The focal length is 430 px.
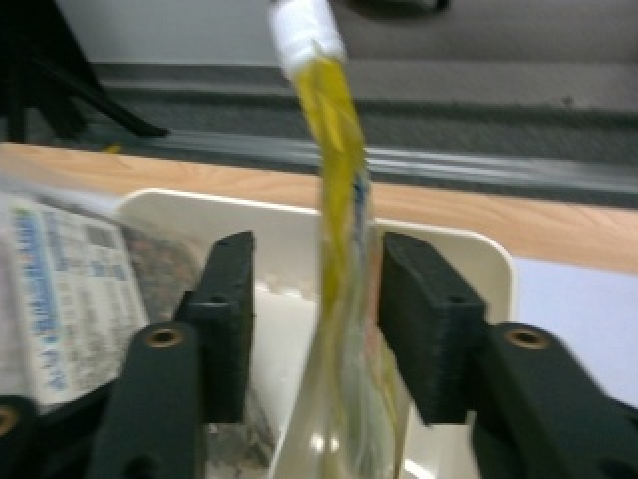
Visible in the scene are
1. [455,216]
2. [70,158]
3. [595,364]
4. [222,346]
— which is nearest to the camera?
[222,346]

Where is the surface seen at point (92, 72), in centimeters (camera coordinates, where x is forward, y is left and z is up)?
(132.6, 72.8, 53.7)

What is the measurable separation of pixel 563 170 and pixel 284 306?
1054 mm

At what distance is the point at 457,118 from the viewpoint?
50.11 inches

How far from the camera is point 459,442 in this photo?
252mm

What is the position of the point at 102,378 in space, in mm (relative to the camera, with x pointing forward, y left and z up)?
(160, 84, -54)

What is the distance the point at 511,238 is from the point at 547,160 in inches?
36.38

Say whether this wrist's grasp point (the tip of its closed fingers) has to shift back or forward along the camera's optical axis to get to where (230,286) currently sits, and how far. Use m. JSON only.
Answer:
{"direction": "back", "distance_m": 0.034}

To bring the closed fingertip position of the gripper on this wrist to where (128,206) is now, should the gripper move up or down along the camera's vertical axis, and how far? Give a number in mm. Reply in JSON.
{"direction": "up", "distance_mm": 29}

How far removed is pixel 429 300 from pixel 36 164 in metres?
0.525

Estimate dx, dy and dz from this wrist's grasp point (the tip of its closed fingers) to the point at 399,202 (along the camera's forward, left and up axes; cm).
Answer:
(27.1, -7.1, 4.0)

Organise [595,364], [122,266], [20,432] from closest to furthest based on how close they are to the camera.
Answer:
[20,432] < [122,266] < [595,364]

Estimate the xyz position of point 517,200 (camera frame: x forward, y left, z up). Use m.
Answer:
(0.371, -0.162, 0.032)

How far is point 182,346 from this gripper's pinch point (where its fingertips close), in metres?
0.052

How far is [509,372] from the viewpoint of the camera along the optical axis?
64mm

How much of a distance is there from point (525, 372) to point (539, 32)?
65.91 inches

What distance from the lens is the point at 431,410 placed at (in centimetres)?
7.9

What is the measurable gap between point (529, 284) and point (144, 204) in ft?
0.864

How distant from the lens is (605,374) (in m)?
0.270

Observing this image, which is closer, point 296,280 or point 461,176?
point 296,280

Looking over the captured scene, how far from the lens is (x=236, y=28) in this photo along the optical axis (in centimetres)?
133.4

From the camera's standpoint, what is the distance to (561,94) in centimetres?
127.4

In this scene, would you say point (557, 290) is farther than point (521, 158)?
No

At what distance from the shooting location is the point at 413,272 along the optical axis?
0.085 metres

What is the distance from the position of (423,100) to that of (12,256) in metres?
1.317

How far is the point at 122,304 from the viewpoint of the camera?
192 mm

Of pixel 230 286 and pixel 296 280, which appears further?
pixel 296 280
